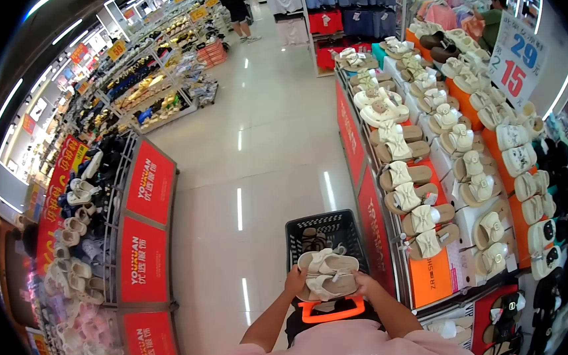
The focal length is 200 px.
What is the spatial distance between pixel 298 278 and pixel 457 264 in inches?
25.56

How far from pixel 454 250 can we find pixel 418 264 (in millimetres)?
183

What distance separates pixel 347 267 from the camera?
2.225ft

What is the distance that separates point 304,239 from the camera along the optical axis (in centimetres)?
124.0

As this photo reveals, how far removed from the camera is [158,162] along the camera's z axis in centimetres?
178.3

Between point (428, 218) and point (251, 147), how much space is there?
1888 mm

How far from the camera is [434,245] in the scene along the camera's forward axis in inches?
20.76

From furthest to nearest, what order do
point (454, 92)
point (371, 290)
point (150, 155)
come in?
point (150, 155), point (454, 92), point (371, 290)

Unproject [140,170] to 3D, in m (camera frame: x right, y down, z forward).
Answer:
(-1.289, -0.068, 1.489)

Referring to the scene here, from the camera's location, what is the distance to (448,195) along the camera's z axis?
0.62 metres

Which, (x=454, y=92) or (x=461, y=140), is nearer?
(x=461, y=140)

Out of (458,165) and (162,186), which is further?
(162,186)

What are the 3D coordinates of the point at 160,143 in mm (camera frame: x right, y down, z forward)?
(-1695, -469, 2394)

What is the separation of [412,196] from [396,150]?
0.20 meters

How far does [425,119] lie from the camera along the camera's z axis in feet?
2.28

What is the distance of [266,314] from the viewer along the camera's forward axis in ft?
1.61

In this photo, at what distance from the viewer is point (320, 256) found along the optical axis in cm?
68.8

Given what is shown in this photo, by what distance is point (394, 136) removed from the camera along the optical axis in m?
0.72

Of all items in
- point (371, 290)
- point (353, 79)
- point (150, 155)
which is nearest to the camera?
point (371, 290)

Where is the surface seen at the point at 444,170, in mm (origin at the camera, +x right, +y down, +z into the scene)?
(639, -32, 630)

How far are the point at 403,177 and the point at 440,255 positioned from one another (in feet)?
1.16

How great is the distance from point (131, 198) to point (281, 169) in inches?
60.34

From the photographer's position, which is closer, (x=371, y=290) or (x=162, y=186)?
(x=371, y=290)
